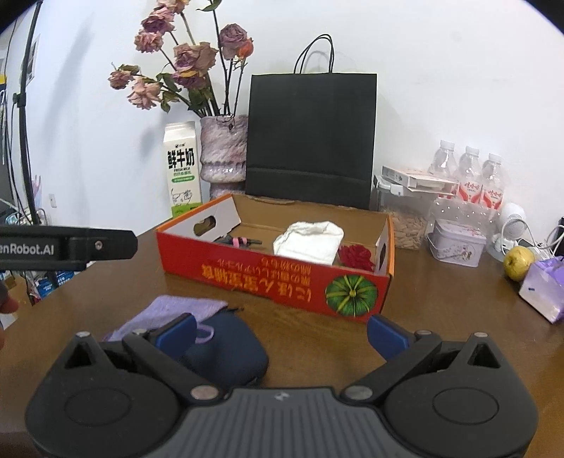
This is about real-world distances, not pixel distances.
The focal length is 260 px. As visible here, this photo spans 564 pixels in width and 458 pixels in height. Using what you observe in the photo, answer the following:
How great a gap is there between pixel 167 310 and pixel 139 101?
41.2cm

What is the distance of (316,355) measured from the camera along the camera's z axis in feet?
0.836

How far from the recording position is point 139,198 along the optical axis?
2.649 ft

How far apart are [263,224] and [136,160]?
0.553 m

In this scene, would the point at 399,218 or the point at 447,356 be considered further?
the point at 399,218

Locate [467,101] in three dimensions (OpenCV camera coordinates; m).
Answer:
(0.400, -0.332, 0.391)

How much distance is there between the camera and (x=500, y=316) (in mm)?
286

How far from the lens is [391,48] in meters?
0.401

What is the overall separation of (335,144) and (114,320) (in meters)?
0.453

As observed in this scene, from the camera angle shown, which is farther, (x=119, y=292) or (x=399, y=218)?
(x=399, y=218)

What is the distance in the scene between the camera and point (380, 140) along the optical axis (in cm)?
50.8

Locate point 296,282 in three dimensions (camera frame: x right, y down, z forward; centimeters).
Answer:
(1.5, 3.2, 30.1)

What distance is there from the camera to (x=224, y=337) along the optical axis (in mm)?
215

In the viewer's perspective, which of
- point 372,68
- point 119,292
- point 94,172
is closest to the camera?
point 119,292

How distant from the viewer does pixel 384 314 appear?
31.1 cm

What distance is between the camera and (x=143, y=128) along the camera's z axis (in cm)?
68.3

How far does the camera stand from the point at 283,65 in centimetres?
49.4

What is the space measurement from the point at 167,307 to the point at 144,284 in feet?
0.337

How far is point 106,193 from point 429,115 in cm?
110.9

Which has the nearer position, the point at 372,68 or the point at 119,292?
the point at 119,292

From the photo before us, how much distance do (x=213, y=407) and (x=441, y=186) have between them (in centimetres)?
46.8

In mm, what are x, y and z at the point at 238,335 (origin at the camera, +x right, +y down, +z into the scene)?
(-40, 72, 223)

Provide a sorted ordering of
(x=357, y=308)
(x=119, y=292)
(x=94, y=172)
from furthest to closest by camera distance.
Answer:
(x=94, y=172) → (x=119, y=292) → (x=357, y=308)
